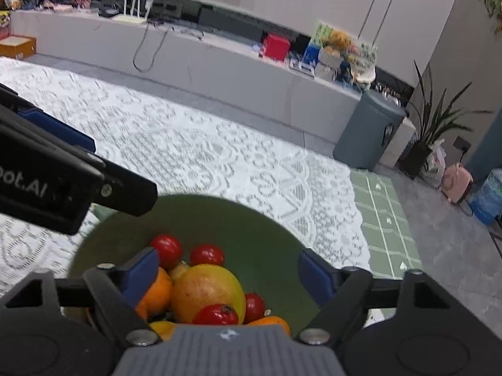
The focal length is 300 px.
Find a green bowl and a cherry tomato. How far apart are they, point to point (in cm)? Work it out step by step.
Green bowl: pixel (260, 252), depth ≈ 26.4 cm
Cherry tomato: pixel (169, 248), depth ≈ 24.4 cm
Offset across the image ≈ 8.0 cm
Depth offset = 26.4 - 24.4 = 2.0 cm
Distance = sqrt(offset across the image^2 + depth offset^2) = sqrt(8.0^2 + 2.0^2) = 8.2 cm
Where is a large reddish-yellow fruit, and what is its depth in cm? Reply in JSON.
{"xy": [206, 284], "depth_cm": 21.6}
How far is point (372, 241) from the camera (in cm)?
40.1
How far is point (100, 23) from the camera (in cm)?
140.7
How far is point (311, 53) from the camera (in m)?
1.544
